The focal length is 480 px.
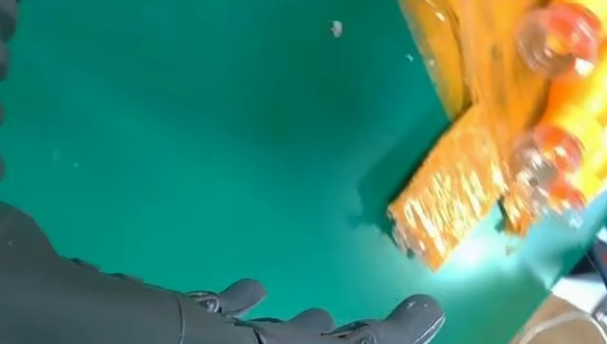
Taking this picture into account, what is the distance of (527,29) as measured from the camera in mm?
374

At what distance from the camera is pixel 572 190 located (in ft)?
1.558

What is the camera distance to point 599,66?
0.405 metres

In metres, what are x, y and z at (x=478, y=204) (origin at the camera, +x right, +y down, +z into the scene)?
(0.161, 0.030, 0.436)

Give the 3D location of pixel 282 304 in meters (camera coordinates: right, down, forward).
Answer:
(-0.016, 0.101, 0.365)

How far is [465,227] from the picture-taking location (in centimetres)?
43.6

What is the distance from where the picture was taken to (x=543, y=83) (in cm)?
43.9

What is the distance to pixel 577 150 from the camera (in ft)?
1.340

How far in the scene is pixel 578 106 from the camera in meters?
0.413

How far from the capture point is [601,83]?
40.4 cm

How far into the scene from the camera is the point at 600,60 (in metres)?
0.405
